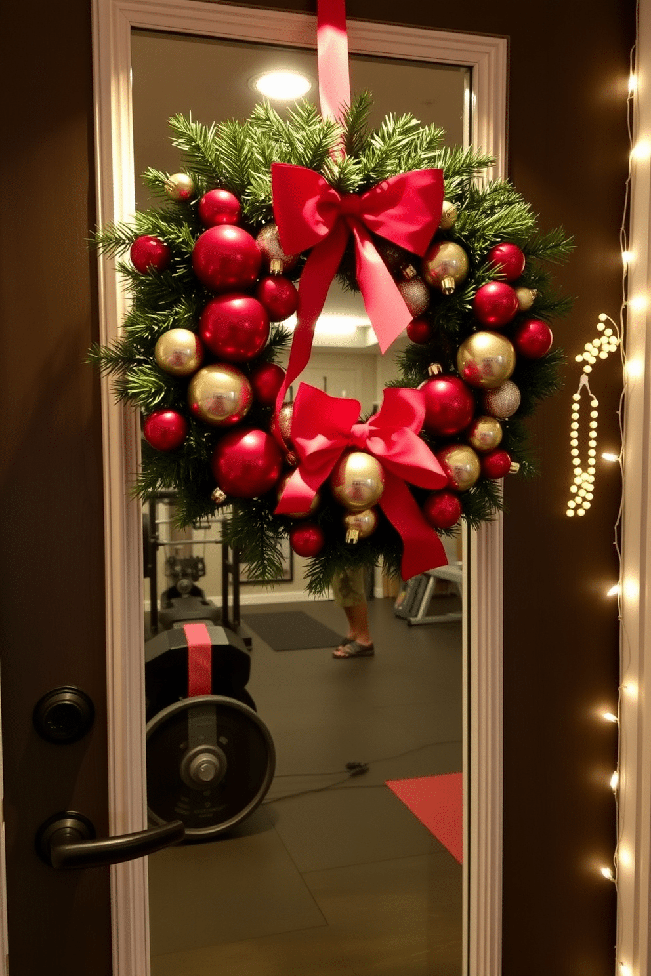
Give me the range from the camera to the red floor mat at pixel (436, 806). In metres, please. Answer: 3.735
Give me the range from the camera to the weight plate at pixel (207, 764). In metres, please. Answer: 3.499
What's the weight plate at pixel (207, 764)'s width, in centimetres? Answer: 47.0
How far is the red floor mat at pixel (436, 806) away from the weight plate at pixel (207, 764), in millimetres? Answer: 832
